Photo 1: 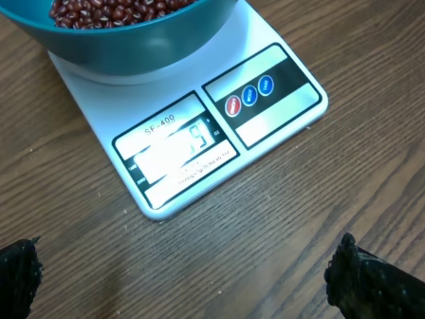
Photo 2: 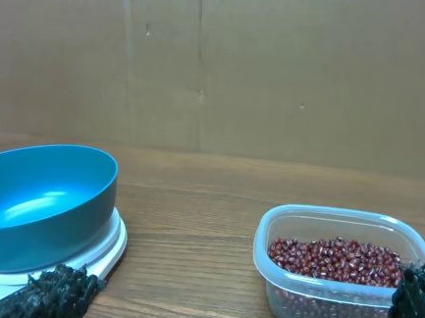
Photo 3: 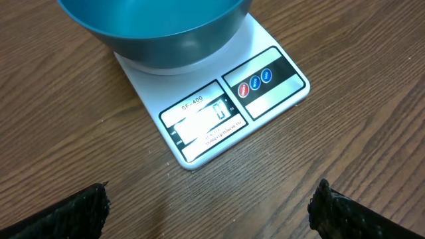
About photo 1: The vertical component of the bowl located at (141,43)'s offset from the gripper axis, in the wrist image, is five centimetres up.
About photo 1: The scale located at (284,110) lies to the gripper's right.
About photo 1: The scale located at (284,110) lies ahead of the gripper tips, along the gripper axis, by thirteen centimetres.
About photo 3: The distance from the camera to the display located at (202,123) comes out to twenty centimetres.
